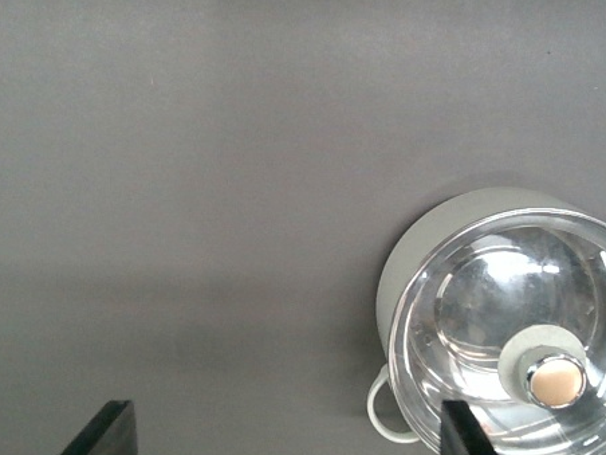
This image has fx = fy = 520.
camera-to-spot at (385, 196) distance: 55.1 centimeters
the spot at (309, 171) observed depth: 55.1 centimeters
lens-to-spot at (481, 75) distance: 52.2 centimeters
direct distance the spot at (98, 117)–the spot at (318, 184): 24.4 centimeters
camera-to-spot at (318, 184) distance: 55.3 centimeters
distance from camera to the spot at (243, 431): 61.3 centimeters
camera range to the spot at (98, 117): 55.5 centimeters
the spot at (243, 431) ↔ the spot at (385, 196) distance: 32.3 centimeters
